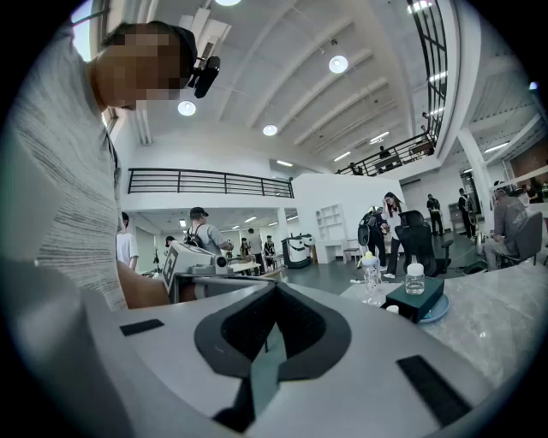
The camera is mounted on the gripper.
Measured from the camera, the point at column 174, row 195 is 3.21 m away.
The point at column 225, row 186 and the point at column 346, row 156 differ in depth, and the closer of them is the point at column 225, row 186.
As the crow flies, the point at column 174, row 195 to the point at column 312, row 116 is 5.96 m.
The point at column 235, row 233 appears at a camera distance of 5.38 m.
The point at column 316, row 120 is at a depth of 4.68 m.
